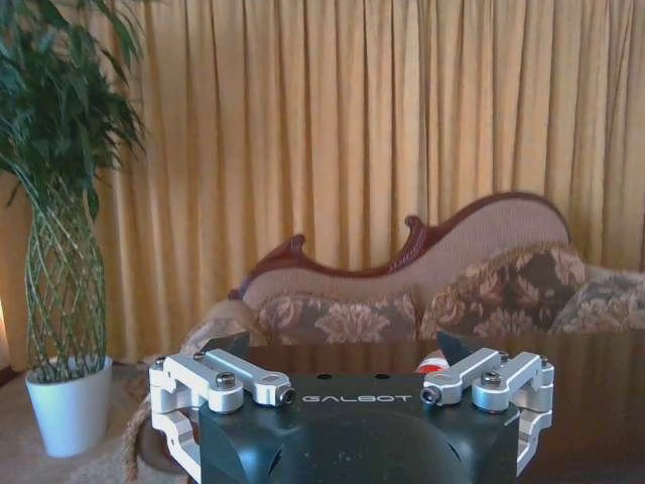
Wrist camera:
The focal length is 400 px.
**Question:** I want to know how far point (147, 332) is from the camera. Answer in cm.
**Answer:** 244.7cm

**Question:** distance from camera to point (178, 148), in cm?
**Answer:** 230.9cm

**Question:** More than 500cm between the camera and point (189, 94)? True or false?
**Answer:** False

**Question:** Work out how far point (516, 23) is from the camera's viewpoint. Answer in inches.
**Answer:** 93.6in

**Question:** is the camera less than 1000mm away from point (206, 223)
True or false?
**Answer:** False

